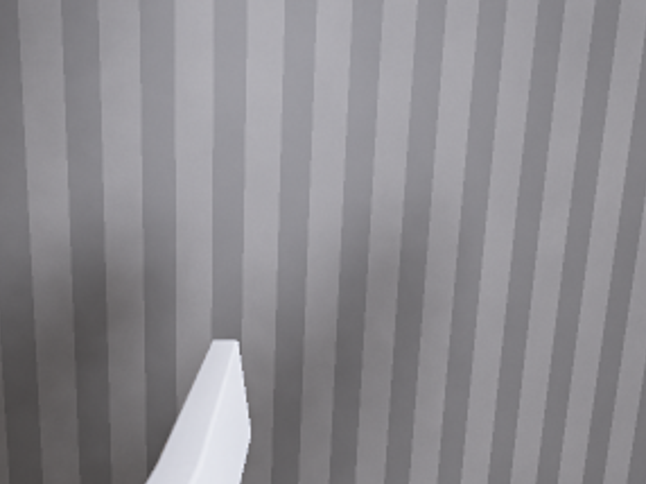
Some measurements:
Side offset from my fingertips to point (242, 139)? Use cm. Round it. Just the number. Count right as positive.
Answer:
-6
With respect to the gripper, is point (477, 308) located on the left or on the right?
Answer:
right
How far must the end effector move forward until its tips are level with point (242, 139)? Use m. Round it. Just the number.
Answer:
0.11
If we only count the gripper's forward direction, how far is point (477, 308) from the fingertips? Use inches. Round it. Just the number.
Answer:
5
